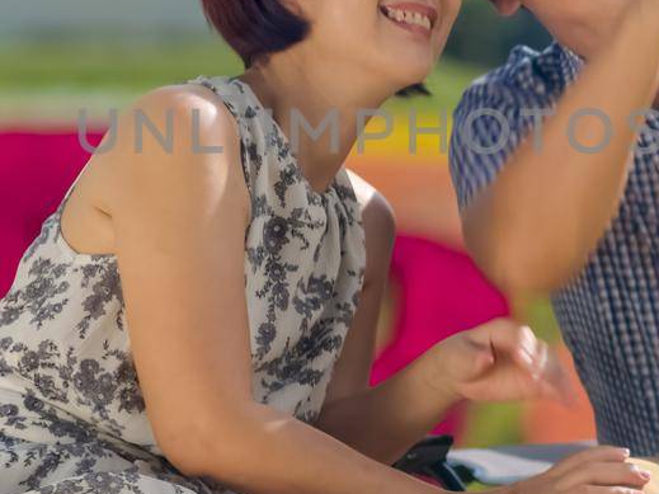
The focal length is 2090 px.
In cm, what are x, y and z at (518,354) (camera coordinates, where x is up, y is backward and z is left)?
(-11, -221, -20)

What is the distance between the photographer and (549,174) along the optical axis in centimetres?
243

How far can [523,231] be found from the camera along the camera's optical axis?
250cm

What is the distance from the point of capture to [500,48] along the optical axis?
20.2 m

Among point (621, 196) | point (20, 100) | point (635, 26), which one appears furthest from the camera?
point (20, 100)

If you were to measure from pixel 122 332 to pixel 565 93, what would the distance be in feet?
1.93

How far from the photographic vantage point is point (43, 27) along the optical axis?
50.4 meters

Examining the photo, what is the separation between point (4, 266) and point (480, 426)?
82.0 inches

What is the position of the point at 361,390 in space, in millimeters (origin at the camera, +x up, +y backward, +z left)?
(-186, -2730, -41)

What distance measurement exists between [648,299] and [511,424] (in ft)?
9.79

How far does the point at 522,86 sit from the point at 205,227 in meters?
0.80

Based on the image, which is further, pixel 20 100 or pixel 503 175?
pixel 20 100

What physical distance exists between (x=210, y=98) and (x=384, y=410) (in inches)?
18.0

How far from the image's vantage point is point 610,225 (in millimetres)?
2755

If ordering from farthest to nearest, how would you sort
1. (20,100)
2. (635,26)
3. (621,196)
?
1. (20,100)
2. (621,196)
3. (635,26)

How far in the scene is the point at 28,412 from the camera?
8.06ft

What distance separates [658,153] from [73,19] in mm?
48484

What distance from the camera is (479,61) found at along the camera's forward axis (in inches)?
1219

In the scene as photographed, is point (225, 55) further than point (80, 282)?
Yes

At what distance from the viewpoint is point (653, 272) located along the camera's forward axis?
9.30 ft

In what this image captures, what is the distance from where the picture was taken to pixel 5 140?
17.1ft

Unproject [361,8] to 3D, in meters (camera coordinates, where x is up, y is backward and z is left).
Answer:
(0.29, -2.51, -0.04)
